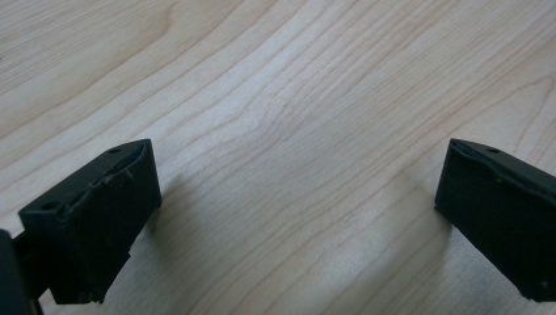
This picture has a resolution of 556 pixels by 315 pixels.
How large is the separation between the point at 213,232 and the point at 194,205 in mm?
11

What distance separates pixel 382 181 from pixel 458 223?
0.99 inches

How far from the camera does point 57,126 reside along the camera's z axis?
103 mm

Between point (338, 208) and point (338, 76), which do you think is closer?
point (338, 208)

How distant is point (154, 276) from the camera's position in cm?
8.5

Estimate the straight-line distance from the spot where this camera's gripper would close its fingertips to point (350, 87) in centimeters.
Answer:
3.3

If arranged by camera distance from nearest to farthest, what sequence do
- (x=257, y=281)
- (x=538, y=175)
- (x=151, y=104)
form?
(x=538, y=175)
(x=257, y=281)
(x=151, y=104)

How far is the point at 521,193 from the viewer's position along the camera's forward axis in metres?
0.06

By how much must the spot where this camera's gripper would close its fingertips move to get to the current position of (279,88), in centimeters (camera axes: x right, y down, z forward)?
(-0.4, -2.2, 0.3)

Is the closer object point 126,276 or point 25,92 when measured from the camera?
point 126,276

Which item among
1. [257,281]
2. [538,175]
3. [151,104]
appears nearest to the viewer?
[538,175]

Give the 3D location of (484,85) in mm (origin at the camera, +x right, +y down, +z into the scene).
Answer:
(82, -28, 112)

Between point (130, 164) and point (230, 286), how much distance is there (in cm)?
4.5

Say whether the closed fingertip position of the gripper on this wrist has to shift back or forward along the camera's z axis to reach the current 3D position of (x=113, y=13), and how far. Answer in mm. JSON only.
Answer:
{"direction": "forward", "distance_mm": 18}

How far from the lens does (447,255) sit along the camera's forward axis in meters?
0.09

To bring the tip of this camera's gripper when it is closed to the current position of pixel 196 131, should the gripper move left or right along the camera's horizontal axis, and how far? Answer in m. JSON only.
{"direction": "left", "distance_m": 0.034}

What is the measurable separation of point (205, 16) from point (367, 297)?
0.414ft

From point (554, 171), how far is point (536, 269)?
0.200 feet

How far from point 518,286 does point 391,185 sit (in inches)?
1.64

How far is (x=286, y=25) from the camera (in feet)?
0.41

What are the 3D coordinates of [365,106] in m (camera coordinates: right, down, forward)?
(0.033, -0.019, 0.108)

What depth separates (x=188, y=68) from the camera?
11.4 centimetres

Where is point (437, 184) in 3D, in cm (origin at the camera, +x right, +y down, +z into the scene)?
(5.4, 0.9, 9.7)

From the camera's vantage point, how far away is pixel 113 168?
66mm

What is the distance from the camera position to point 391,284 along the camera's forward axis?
0.08 m

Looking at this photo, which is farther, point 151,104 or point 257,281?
point 151,104

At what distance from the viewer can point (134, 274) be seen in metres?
0.09
